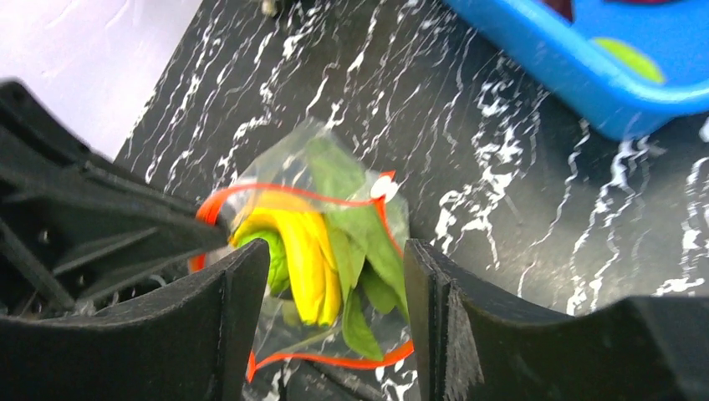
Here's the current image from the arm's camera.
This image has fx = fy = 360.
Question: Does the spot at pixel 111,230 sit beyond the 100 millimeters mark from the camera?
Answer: yes

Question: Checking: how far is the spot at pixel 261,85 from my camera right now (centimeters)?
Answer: 53.9 centimeters

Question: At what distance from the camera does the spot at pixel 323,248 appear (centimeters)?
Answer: 34.4 centimeters

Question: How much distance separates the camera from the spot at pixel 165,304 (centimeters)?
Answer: 7.8 centimeters

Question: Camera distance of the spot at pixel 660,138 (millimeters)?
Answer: 320 millimeters

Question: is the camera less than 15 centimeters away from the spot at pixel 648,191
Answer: no

